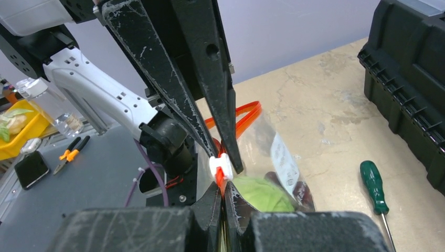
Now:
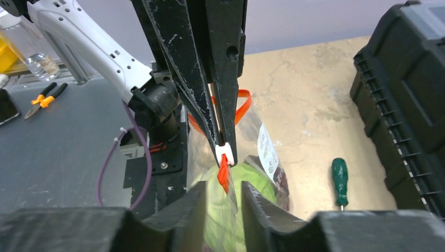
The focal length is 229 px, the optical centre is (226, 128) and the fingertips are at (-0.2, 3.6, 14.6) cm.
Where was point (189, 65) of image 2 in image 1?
[166, 75]
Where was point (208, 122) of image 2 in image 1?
[197, 129]
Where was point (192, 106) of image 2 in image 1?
[180, 117]
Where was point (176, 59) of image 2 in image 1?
[151, 71]
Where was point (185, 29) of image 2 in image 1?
[153, 39]
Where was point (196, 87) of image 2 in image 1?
[178, 96]
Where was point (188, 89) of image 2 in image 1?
[170, 99]
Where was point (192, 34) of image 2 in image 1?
[161, 43]
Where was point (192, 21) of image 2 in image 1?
[159, 30]
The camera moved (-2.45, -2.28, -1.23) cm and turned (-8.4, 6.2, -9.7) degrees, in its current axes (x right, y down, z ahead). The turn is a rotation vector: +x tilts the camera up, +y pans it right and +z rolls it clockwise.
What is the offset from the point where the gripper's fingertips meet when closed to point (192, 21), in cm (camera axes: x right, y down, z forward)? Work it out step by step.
Match in image 1: (159, 30)
Lens distortion: small
Corrected for the turn = (159, 30) rotated by (8.4, -6.2, 9.7) degrees = (147, -31)
Parallax in y = -31 − 21 = -52 px
Pixels from centre = -31 − 128 = -159 px
Depth = (focal length × move down − pixels from centre × move ahead) / parallax = (229 × (-2.28) − (-159) × (-1.23)) / (-52) = (-522.12 − 195.57) / (-52) = -717.69 / (-52) = 13.8 cm
Right of the camera = (x − centre x) × depth / focal length = (192 − 226) × 13.8 / 229 = -2.0 cm
Down from the camera = (y − centre y) × depth / focal length = (21 − 128) × 13.8 / 229 = -6.4 cm
From the fingertips = (right, down, depth) − fingertips = (-2.0, -6.4, 13.8) − (-0.2, 3.6, 14.6) = (-1.8, -10.0, -0.8) cm
Would the fingertips close on that exact spot? no
